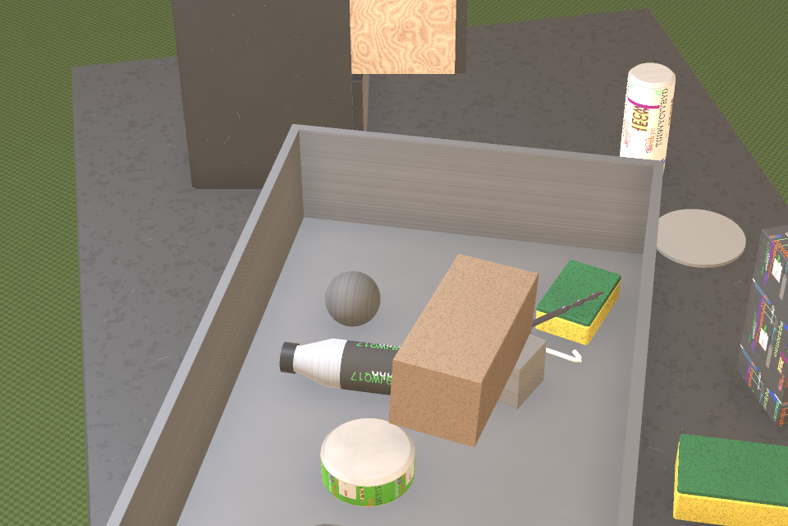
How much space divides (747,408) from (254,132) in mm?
626

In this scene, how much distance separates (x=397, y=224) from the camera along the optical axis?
162.2cm

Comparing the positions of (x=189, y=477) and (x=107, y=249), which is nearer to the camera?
(x=189, y=477)

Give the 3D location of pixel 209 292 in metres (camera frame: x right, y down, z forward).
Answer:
(-0.196, 0.032, 1.540)

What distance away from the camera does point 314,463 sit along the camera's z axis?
1336mm

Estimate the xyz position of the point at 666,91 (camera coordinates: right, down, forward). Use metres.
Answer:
(0.304, -0.191, 1.619)

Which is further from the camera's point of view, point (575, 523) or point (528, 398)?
point (528, 398)

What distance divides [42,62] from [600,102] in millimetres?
2265

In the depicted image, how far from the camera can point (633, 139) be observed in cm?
166.1

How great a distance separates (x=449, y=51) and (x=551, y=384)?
400 mm

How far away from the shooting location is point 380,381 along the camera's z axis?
4.531ft

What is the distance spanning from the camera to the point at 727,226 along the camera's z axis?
162.0cm

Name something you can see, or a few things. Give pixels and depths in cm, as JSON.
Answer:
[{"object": "box", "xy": [463, 350], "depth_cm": 126.1}]

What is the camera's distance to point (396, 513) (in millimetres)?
1288

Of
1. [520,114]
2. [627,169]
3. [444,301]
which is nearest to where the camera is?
[444,301]

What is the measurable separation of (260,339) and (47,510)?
120.4cm

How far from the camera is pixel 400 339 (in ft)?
4.833

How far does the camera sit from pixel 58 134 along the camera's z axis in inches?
137.04
